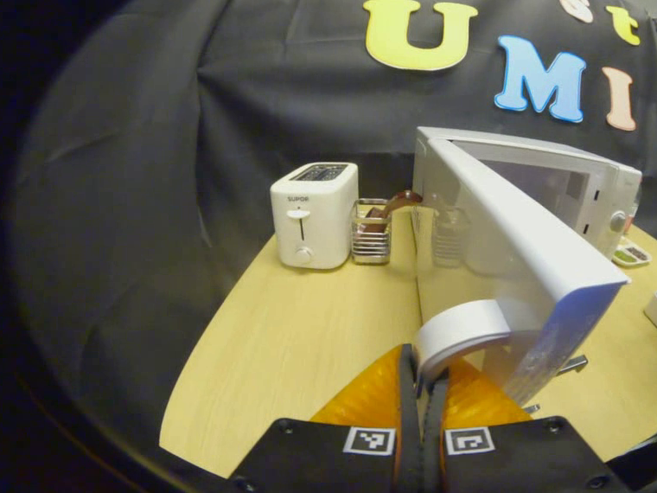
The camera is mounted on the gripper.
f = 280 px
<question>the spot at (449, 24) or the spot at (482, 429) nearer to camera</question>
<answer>It looks like the spot at (482, 429) is nearer.</answer>
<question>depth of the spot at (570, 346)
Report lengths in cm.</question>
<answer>That's 7.6cm.</answer>
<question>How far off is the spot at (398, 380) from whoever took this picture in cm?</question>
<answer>Estimated at 10.9cm.</answer>
